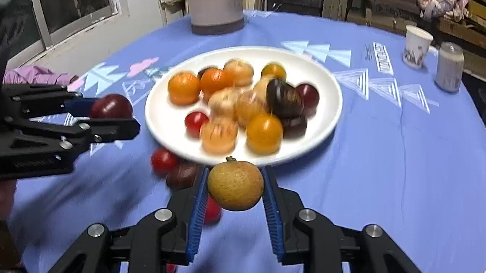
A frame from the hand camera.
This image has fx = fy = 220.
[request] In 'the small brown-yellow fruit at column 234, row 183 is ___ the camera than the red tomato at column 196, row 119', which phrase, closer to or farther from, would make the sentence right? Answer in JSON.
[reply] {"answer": "closer to"}
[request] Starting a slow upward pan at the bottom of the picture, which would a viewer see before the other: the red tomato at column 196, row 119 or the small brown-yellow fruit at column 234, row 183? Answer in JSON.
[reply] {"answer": "the small brown-yellow fruit"}
